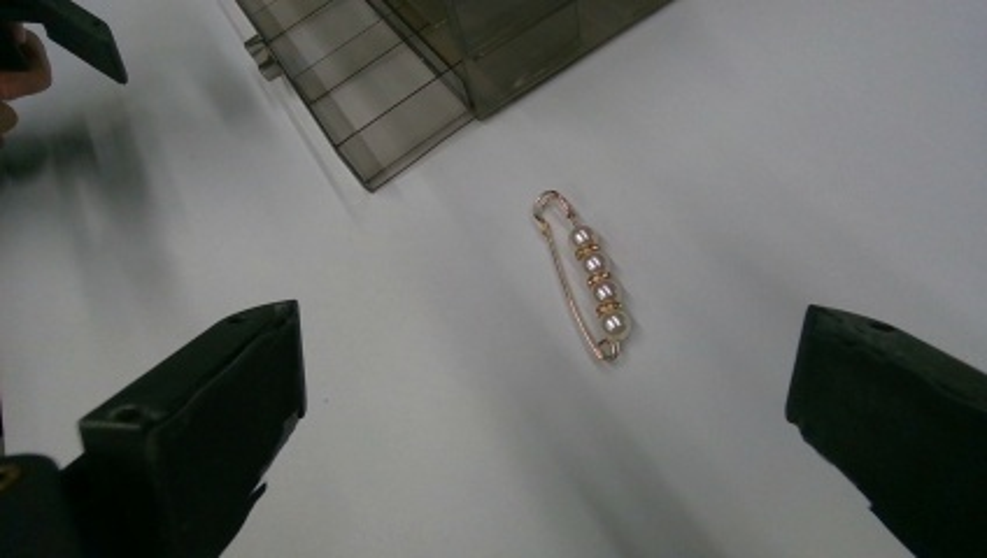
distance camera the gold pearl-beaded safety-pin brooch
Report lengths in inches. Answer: 7.1 in
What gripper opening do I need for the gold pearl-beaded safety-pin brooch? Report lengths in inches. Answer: 0.8 in
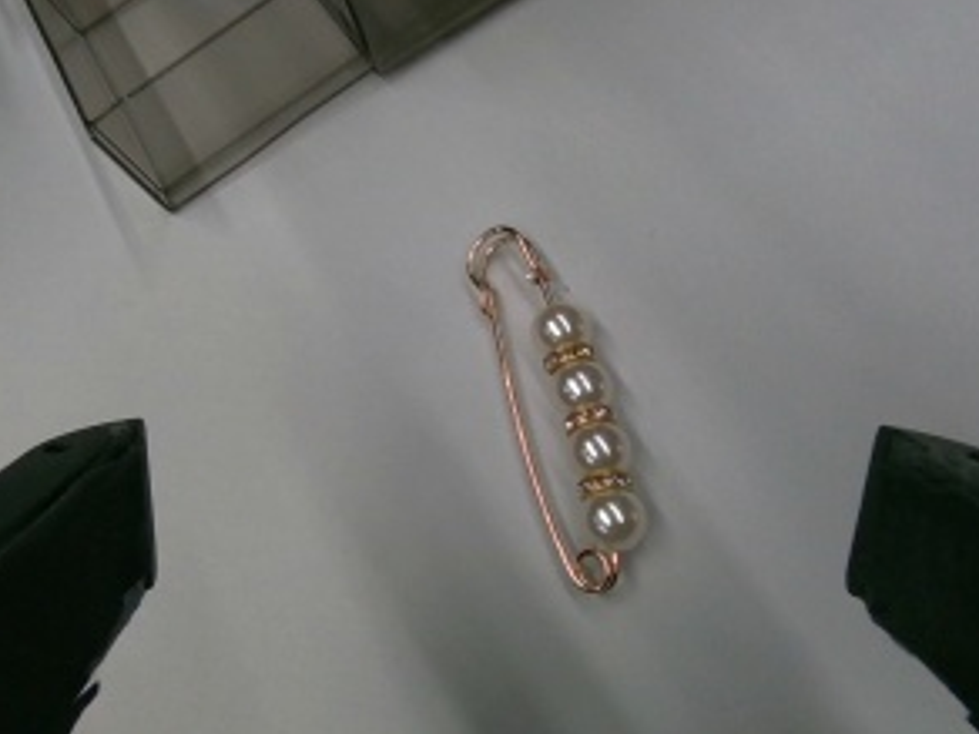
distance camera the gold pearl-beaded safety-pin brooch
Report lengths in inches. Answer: 5.1 in
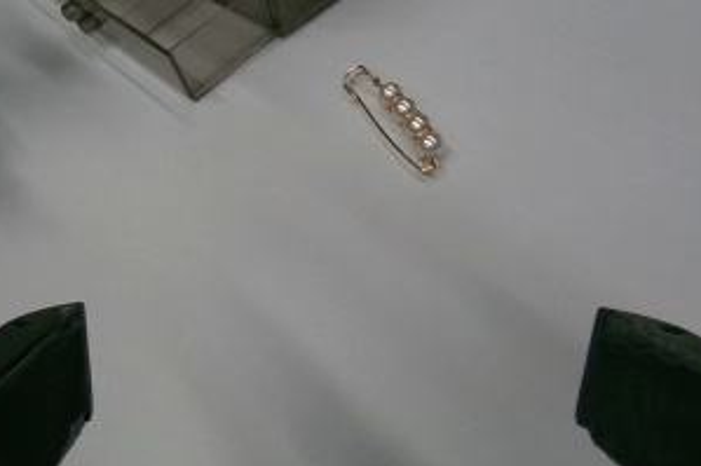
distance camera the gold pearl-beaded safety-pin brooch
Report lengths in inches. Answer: 8.7 in
